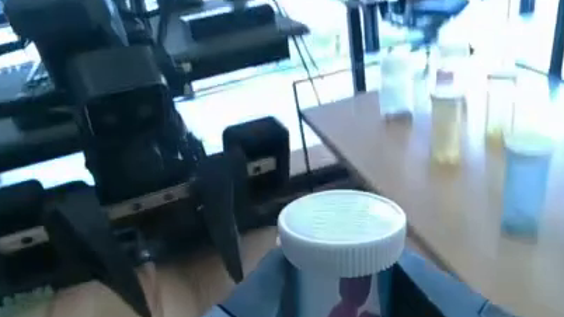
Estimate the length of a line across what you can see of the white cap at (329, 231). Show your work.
True span: about 2.6 cm
Opposite edges: (279, 228), (405, 238)
Span in pixels = sqrt((405 - 279)^2 + (238 - 228)^2) = 126 px
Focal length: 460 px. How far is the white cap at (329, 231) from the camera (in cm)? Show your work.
Distance from the camera = focal length * true span / span in pixels = 460 * 2.6 / 126 = 9.5 cm
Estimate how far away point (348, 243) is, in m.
0.09
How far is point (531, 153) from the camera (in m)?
0.26
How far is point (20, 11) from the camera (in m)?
0.26
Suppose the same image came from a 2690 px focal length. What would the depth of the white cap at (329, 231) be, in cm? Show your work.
Distance from the camera = focal length * true span / span in pixels = 2690 * 2.6 / 126 = 55.5 cm
